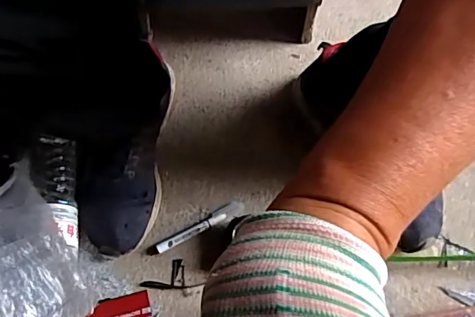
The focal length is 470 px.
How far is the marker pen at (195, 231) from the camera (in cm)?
61.1
